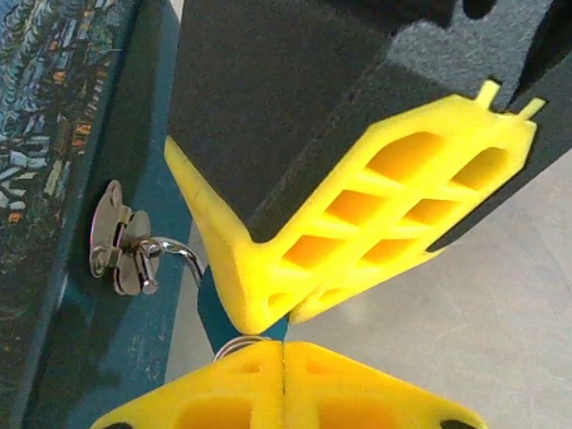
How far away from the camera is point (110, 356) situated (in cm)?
12.4

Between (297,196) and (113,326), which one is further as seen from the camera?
(113,326)

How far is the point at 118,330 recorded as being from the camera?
12.7cm

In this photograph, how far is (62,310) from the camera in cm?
10.2

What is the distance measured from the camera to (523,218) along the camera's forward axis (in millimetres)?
164

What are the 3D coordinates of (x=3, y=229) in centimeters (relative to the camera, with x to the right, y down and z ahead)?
(-6.2, 0.3, 10.8)

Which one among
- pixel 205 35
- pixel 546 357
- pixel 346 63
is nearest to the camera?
pixel 346 63

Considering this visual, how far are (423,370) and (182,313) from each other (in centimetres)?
7.9

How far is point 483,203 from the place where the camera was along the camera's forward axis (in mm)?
87

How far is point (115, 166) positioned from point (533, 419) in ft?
0.444

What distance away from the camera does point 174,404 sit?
2.77 inches

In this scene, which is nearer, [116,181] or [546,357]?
[116,181]

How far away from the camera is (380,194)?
0.236ft

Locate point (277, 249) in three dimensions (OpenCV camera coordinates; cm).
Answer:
(-0.1, 0.5, 7.4)

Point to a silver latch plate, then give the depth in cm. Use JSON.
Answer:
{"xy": [112, 244], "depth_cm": 11.8}

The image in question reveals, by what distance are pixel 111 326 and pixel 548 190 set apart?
0.143 metres

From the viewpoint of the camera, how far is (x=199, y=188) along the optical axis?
8.0 centimetres

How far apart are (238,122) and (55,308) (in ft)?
0.194
